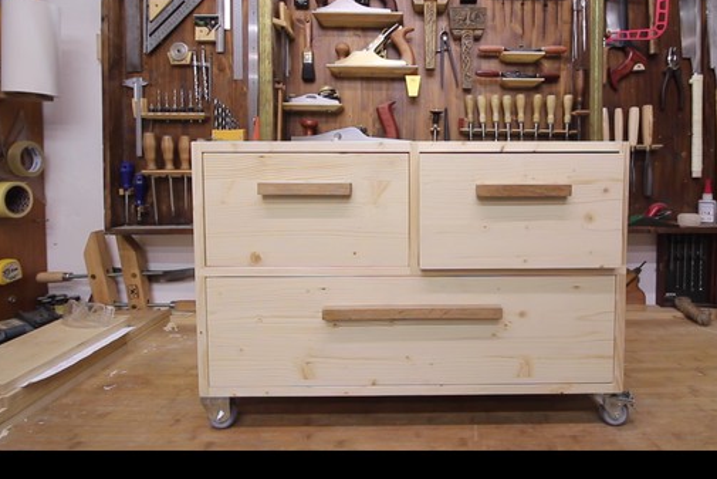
camera range to the chisel near (648,147):
1.3 meters
depth at the red tool near (653,14):
1.3 meters
